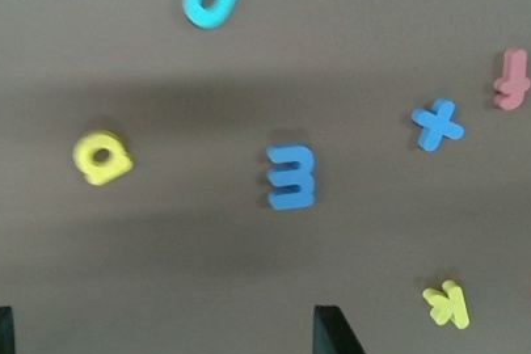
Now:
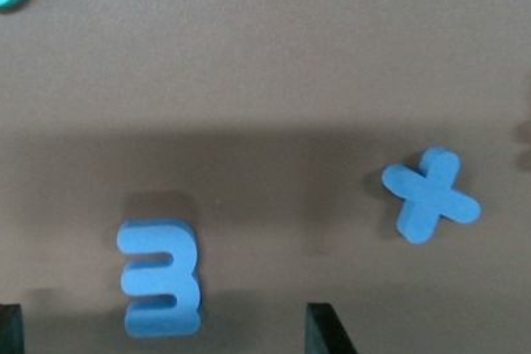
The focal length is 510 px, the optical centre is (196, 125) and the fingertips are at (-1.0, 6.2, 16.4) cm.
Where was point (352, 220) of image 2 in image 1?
[394, 140]
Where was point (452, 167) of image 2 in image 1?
[450, 109]
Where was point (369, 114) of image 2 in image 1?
[405, 80]
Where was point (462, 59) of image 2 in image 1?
[456, 48]
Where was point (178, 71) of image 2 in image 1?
[303, 58]
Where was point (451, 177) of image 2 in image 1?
[449, 115]
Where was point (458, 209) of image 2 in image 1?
[452, 132]
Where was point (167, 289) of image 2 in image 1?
[295, 182]
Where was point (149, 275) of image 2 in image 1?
[285, 174]
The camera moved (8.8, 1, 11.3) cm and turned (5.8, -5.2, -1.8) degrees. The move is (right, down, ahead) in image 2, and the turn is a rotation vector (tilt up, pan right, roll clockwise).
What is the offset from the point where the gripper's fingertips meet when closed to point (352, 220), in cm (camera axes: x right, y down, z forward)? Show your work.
In image 1: (394, 140)
Lens distortion: small
Without the rotation = (394, 140) rotated by (-5.8, 5.2, 1.8) degrees = (450, 201)
Parallax in x = 450 - 352 = 98 px
Pixels from centre = 450 - 196 = 254 px
Depth = (focal length * move right - pixels from centre * move ahead) / parallax = (510 * 8.8 - 254 * 11.3) / 98 = (4488 - 2870.2) / 98 = 1617.8 / 98 = 16.5 cm
Right of the camera = (x - centre x) * depth / focal length = (352 - 196) * 16.5 / 510 = 5.0 cm
Down from the camera = (y - centre y) * depth / focal length = (220 - 125) * 16.5 / 510 = 3.1 cm
Offset = (right, down, depth) - fingertips = (5.0, 3.1, 16.5) - (-1.0, 6.2, 16.4) = (6.0, -3.1, 0.1) cm
Would closing now pinch that exact spot? no
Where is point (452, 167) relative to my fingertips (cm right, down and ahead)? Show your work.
In image 1: (450, 109)
Lens distortion: small
Without the rotation = (450, 109) rotated by (-5.8, 5.2, 1.8) degrees = (511, 170)
Parallax in x = 511 - 452 = 59 px
Pixels from centre = 511 - 196 = 315 px
Depth = (focal length * move right - pixels from centre * move ahead) / parallax = (510 * 8.8 - 315 * 11.3) / 59 = (4488 - 3559.5) / 59 = 928.5 / 59 = 15.7 cm
Right of the camera = (x - centre x) * depth / focal length = (452 - 196) * 15.7 / 510 = 7.9 cm
Down from the camera = (y - centre y) * depth / focal length = (167 - 125) * 15.7 / 510 = 1.3 cm
Offset = (right, down, depth) - fingertips = (7.9, 1.3, 15.7) - (-1.0, 6.2, 16.4) = (8.9, -4.9, -0.7) cm
Would closing now pinch that exact spot? no
